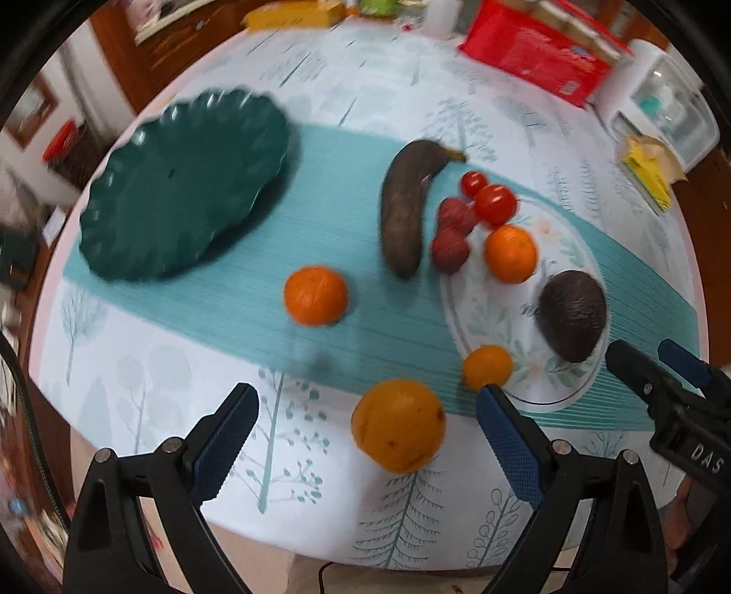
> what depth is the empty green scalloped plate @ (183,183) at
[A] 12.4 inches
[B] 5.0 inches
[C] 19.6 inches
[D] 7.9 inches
[D]
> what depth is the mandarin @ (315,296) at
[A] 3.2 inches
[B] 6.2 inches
[B]
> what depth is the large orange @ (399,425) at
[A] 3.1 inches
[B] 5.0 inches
[B]
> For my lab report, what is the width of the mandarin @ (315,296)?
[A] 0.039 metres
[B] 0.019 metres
[A]
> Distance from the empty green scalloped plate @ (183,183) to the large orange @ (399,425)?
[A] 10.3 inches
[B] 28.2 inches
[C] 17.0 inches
[A]
